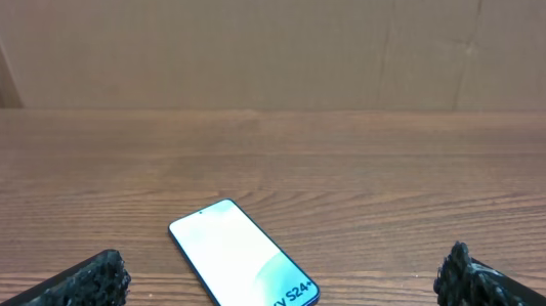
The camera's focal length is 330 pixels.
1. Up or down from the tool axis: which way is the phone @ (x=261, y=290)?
down
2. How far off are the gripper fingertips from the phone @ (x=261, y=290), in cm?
19.4
